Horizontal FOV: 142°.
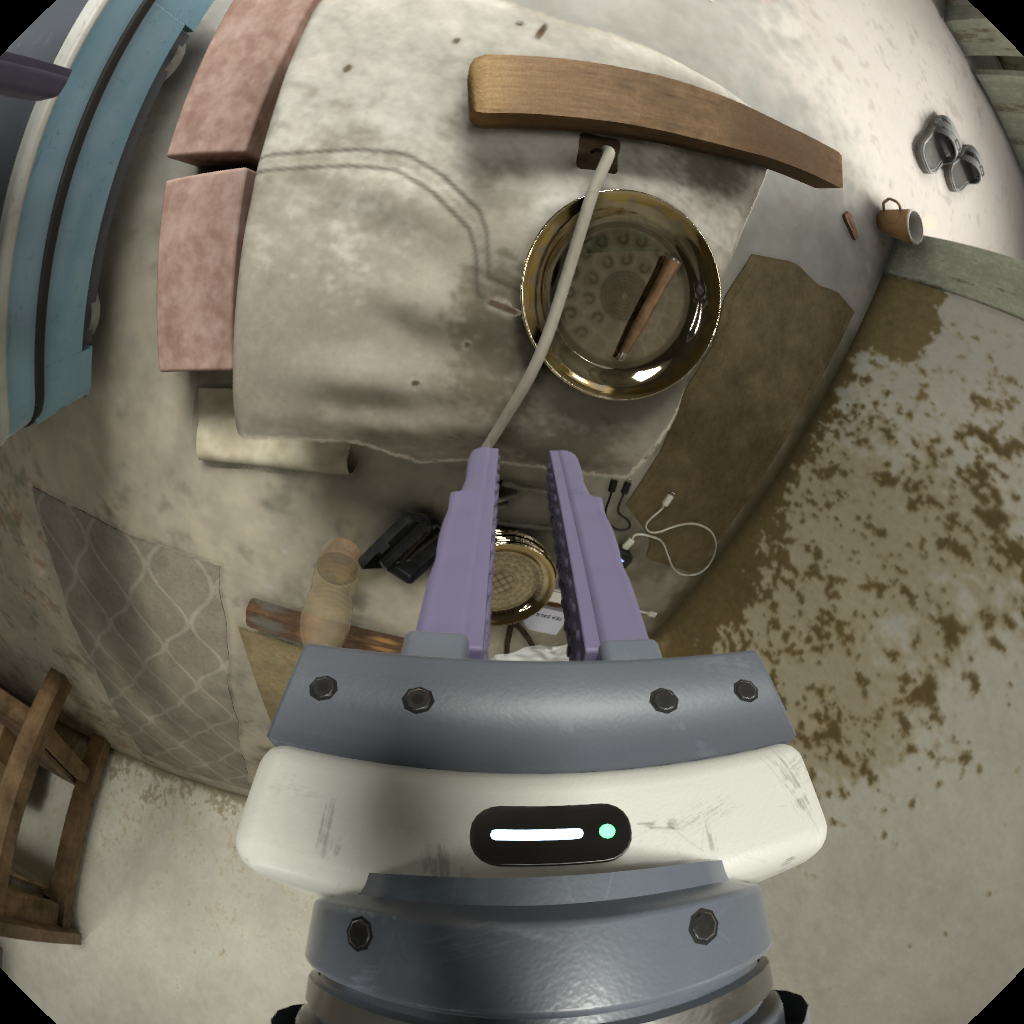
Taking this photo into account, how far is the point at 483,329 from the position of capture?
28.3cm

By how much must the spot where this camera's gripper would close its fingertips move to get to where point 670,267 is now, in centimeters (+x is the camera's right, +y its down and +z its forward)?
(11.4, -16.5, 8.8)

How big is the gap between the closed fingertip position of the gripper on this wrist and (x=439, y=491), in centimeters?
40.0

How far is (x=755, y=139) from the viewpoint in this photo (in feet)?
0.617

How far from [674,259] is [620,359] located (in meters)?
0.092

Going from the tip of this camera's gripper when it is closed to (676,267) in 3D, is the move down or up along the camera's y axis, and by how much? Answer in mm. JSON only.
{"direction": "up", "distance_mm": 165}

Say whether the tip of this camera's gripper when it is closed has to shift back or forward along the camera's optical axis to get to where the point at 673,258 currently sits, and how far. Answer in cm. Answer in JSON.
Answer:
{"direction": "forward", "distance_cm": 8.5}

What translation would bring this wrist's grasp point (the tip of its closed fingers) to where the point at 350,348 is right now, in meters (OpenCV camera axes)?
(-0.125, -0.104, 0.110)

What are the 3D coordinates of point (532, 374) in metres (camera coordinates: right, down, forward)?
(0.015, -0.098, 0.282)

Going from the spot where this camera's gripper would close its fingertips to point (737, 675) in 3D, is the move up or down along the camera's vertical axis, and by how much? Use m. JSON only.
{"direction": "down", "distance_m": 0.046}

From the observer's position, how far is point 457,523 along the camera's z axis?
11.4cm

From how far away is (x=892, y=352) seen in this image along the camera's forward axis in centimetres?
43.4

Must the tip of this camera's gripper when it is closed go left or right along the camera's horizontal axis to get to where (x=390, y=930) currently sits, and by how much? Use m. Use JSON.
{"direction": "left", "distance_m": 0.015}

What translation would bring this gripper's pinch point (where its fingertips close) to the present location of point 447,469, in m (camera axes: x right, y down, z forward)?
(-0.089, -0.038, 0.371)

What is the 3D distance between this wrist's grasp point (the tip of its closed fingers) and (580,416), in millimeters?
189

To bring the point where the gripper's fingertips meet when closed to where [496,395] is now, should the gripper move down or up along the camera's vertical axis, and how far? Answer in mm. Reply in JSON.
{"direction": "up", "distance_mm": 73}

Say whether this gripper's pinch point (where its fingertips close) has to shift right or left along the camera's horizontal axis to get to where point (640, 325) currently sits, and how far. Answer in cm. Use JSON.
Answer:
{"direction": "right", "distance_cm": 9.3}

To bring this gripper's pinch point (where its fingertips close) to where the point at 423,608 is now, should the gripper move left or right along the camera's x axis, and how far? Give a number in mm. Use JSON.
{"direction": "left", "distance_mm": 23}
